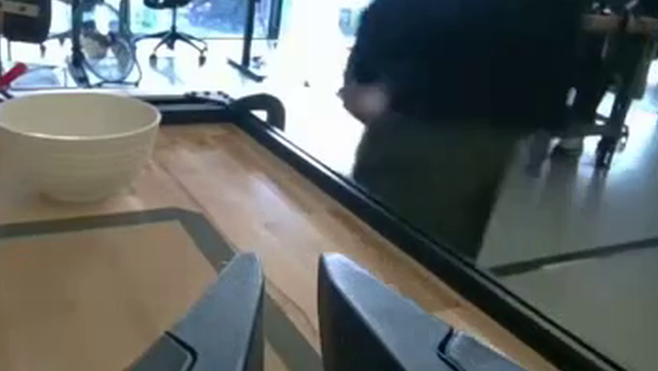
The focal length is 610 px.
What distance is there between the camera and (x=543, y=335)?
0.43 m

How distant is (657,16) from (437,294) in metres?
3.57

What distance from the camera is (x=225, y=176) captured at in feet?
2.09

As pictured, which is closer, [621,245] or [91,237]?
[91,237]

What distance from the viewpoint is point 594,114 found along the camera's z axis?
11.790 feet

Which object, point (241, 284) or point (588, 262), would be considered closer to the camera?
point (241, 284)

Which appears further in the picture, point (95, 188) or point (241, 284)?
point (95, 188)

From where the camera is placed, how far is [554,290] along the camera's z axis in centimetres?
223.7

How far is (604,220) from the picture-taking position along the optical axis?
9.529 feet

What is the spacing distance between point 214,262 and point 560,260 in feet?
7.30

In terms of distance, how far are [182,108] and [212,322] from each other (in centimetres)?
74.0

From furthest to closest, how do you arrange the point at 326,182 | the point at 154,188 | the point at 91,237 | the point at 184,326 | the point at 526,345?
the point at 326,182
the point at 154,188
the point at 91,237
the point at 526,345
the point at 184,326

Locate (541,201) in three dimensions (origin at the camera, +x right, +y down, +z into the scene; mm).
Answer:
(978, 74, 3026)

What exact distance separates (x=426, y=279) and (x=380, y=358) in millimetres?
431

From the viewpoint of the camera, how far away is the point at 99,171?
0.51 meters

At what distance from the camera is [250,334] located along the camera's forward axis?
0.247 feet

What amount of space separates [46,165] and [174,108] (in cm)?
30.4

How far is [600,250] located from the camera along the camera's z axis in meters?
2.60

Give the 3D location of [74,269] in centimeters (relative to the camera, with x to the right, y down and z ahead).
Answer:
(-18.6, 6.2, 42.8)

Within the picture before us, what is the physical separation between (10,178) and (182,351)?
0.57m

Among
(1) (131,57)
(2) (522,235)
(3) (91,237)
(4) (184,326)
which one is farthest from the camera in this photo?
(1) (131,57)

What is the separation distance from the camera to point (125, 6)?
12.394 ft

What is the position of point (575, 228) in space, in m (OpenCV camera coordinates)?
(1.042, 0.182, 2.790)
